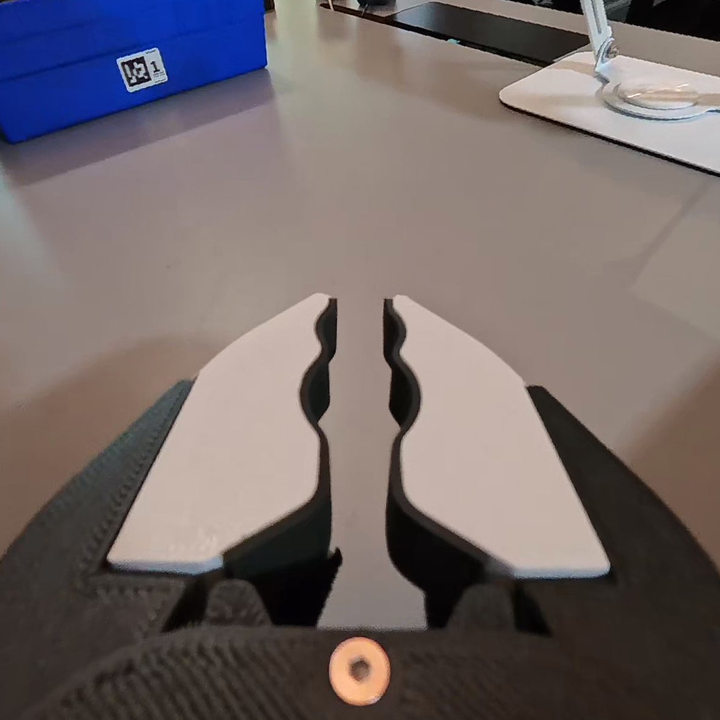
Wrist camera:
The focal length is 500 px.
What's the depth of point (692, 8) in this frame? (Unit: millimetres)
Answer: 1617 millimeters.
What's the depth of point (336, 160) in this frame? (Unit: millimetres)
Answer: 383 millimeters.
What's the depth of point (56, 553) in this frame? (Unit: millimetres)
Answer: 67 millimeters.
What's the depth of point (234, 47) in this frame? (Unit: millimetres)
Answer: 486 millimeters.
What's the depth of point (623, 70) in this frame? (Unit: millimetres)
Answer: 450 millimeters.
